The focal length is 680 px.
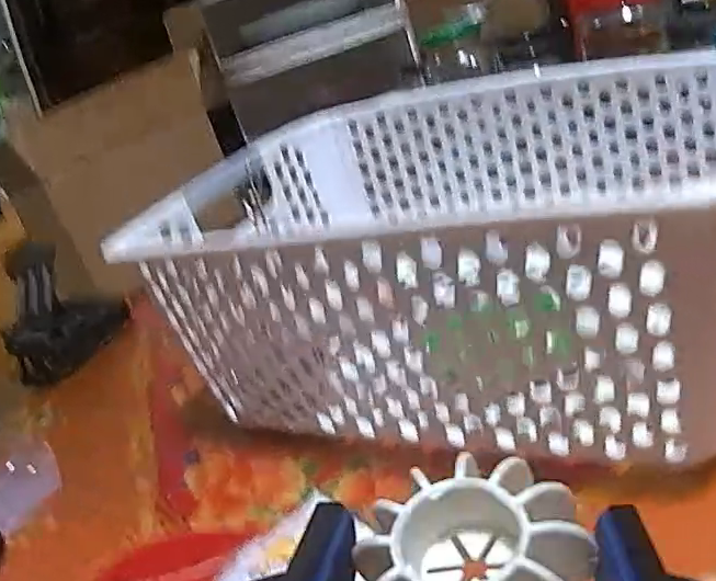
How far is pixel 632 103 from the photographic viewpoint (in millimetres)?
345

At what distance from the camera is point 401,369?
0.852 ft

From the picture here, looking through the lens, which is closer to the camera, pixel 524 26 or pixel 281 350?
pixel 281 350

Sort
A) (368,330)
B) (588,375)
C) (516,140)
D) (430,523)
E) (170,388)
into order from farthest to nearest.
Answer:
(170,388) > (516,140) > (368,330) > (588,375) > (430,523)

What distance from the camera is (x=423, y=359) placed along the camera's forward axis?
0.819 ft

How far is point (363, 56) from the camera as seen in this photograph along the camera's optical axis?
2.371ft

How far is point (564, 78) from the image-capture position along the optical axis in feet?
1.18

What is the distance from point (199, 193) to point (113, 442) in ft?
0.56

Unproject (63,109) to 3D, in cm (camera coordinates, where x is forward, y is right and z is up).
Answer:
(57.9, -28.2, 17.2)

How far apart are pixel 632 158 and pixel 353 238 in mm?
216

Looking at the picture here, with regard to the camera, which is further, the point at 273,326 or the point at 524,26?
the point at 524,26

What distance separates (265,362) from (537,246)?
0.15 meters

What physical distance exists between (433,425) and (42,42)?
3.484 feet

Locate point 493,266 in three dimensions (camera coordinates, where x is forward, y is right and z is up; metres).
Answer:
(0.207, 0.042, 0.007)

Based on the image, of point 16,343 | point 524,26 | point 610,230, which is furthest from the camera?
point 524,26

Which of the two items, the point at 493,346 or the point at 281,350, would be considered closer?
the point at 493,346

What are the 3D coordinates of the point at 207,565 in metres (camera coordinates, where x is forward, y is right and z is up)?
(0.287, -0.073, -0.123)

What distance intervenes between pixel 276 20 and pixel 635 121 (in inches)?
20.16

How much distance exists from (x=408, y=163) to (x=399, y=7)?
0.40 meters

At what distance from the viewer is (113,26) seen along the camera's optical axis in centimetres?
119.7

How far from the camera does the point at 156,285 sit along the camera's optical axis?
31.6 cm

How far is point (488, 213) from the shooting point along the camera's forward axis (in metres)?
0.20

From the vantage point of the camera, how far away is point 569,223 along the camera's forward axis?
7.30 inches
